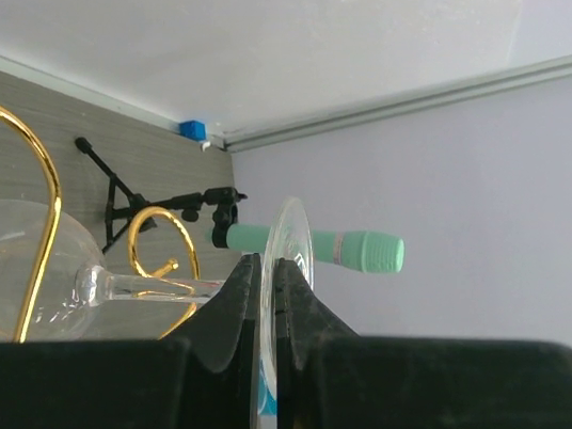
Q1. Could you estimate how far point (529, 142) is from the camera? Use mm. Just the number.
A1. 854

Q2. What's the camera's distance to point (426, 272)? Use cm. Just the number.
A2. 90.9

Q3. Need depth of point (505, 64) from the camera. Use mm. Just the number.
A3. 810

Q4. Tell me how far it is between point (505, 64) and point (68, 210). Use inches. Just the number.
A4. 29.4

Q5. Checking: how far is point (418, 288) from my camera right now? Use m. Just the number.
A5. 0.913

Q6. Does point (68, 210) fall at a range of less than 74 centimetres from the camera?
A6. Yes

